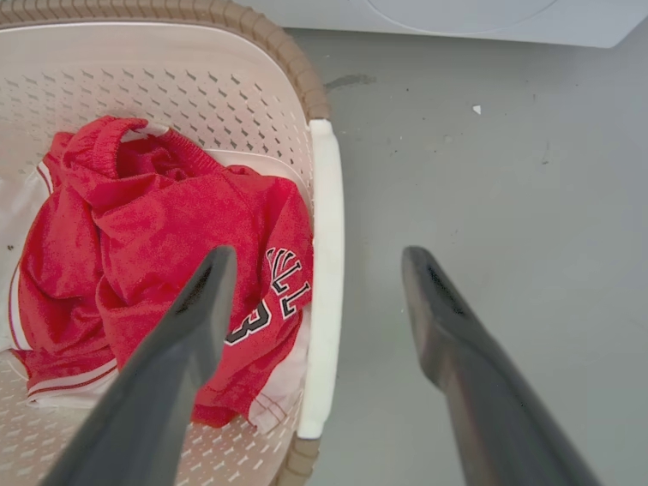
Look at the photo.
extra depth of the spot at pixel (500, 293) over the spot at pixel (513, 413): 22.3 centimeters
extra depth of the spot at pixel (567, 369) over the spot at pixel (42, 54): 3.7 centimeters
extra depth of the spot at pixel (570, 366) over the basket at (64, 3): 7.7 centimeters
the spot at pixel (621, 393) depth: 27.4 centimeters
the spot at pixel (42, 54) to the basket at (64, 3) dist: 5.6 centimeters
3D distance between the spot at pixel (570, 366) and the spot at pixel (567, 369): 0.3 centimeters
